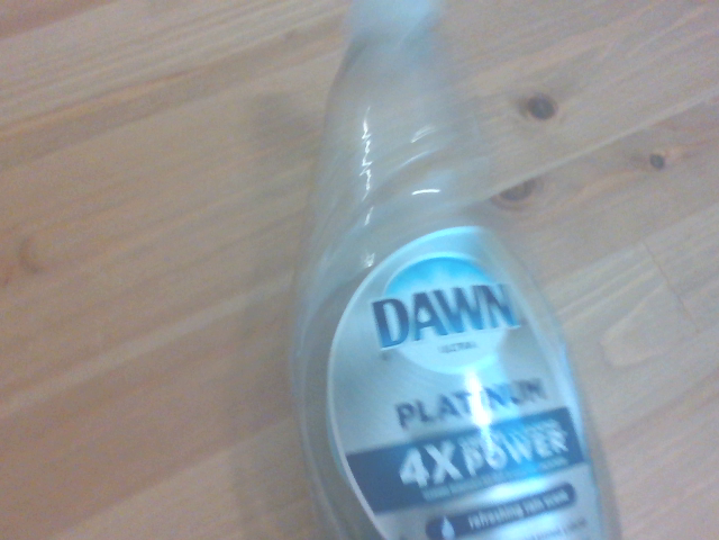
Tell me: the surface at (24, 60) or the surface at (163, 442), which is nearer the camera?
the surface at (163, 442)
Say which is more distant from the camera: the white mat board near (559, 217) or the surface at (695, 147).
I can't answer that: there isn't a white mat board in the photo.
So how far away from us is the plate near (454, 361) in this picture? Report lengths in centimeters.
I don't see a plate.
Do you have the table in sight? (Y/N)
Y
